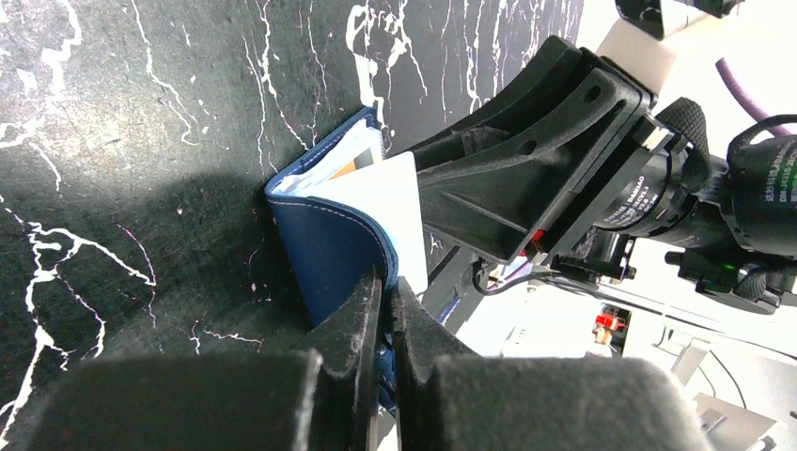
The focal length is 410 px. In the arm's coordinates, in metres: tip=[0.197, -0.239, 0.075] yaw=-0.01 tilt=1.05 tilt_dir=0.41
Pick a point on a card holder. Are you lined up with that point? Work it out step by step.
Card holder: pixel (335, 241)
Where the gripper would land, going straight down: (326, 256)
Gap right in the image: about 0.000 m
Gap up in the image: about 0.008 m
Image right, in the arm's axes = (cos(yaw), sin(yaw)) = (cos(-0.01), sin(-0.01)) = (1.000, -0.010)
Image up, in the arm's axes = (-sin(yaw), cos(yaw)) = (0.010, 1.000)
Move = gap right * image right + gap up * image up = 0.000 * (1.000, -0.010) + 0.008 * (0.010, 1.000) = (0.000, 0.008) m
New position = tip + move = (0.197, -0.239) + (0.000, 0.008) = (0.197, -0.231) m
Distance to move = sqrt(0.000^2 + 0.008^2) = 0.008 m
Lined up (within 0.02 m)? 0.008 < 0.02, so yes
